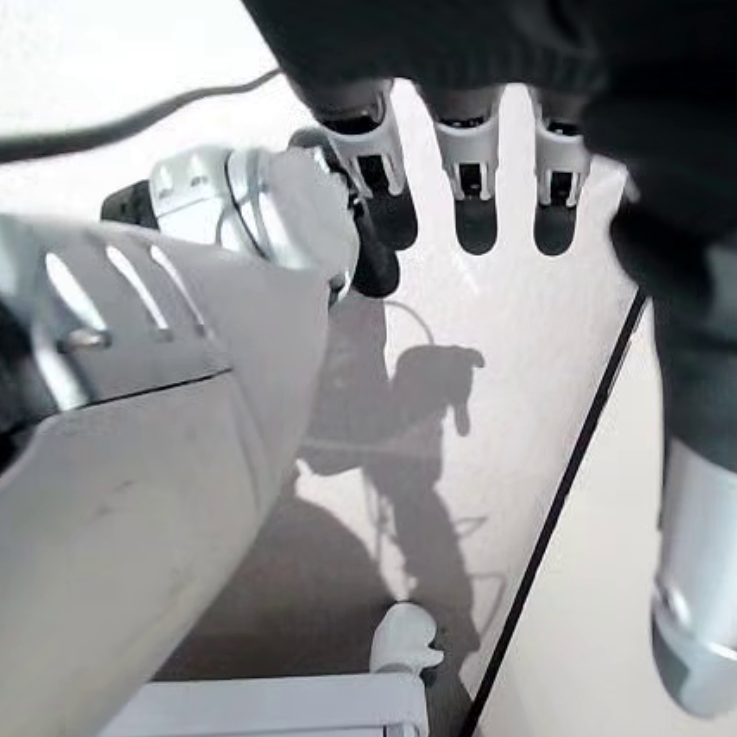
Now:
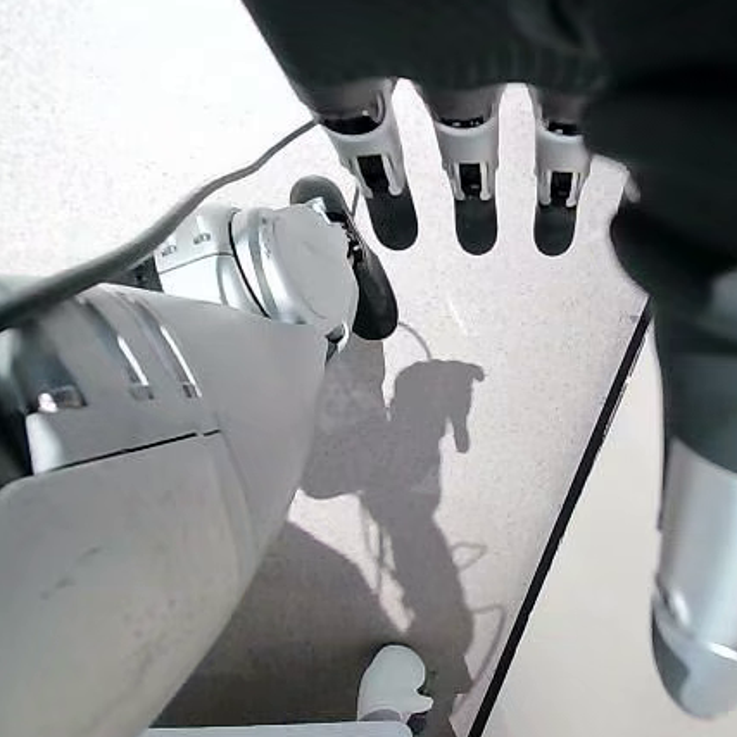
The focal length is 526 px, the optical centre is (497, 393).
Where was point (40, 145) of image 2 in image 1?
[30, 98]
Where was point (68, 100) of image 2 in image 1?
[56, 50]
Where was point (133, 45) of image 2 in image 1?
out of view
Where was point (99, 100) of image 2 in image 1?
[87, 49]
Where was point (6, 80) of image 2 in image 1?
out of view
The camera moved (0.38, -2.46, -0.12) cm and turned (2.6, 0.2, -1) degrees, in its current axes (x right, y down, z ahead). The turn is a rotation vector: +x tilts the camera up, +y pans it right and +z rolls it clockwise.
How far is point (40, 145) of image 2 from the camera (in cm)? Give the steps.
In image 1: (30, 98)
Lens distortion: too large to triangulate
Estimated depth ≈ 53.8 cm
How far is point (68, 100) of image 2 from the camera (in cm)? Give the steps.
In image 1: (56, 50)
Lens distortion: too large to triangulate
Estimated depth ≈ 53.4 cm
